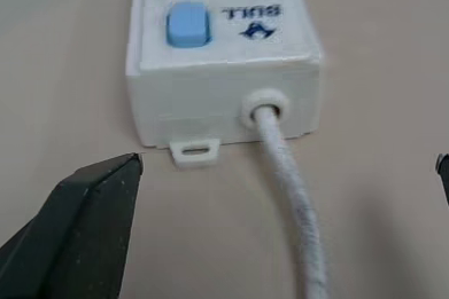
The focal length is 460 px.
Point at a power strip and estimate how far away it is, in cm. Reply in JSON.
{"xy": [224, 44], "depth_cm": 13.0}
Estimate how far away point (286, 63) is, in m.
0.128
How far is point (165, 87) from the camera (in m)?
0.128
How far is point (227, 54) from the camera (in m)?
0.128
